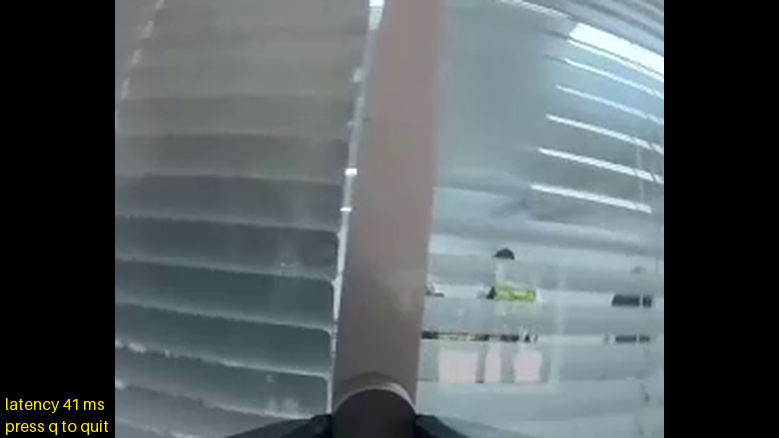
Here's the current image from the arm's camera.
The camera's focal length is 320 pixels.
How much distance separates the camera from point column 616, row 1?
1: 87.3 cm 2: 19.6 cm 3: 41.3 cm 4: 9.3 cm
2
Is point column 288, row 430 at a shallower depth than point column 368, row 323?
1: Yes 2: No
1
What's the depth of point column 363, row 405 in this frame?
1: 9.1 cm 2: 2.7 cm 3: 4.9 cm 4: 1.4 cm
1
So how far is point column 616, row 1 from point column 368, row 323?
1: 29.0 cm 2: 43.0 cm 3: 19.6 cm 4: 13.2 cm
1
